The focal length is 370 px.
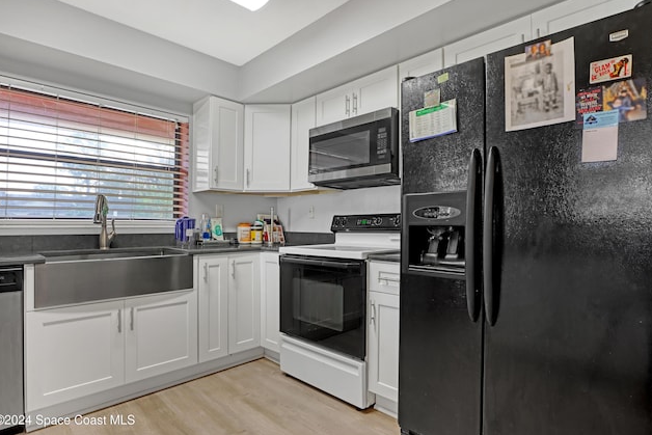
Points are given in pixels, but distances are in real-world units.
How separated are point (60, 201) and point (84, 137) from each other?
1.68 ft

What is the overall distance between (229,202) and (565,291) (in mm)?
2884

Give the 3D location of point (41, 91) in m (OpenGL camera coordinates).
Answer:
(-1.99, 0.88, -2.58)

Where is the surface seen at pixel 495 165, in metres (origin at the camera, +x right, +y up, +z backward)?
(0.61, 0.19, -1.33)

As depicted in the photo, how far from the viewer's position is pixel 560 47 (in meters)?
1.20

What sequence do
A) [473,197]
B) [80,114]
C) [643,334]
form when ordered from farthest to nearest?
[80,114] → [473,197] → [643,334]

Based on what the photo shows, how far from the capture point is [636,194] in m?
1.06

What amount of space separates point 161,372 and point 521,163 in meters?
2.46

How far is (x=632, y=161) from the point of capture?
106 cm

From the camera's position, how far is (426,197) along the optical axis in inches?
61.3

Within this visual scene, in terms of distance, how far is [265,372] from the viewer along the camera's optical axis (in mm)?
2772

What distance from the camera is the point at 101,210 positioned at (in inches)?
105

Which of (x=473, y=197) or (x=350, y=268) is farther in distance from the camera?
(x=350, y=268)

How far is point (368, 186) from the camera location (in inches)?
110

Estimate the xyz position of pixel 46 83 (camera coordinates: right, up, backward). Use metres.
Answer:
(-1.96, 0.94, -2.60)

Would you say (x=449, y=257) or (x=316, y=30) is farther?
(x=316, y=30)

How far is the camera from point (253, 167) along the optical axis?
3.23m

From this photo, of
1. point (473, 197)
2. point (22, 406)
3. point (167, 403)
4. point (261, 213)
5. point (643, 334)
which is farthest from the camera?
point (261, 213)

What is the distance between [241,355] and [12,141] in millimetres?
2190

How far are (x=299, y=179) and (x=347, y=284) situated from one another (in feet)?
3.86

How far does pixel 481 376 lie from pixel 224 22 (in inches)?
101

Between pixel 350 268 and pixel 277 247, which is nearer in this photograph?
pixel 350 268

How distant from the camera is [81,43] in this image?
2.35 metres
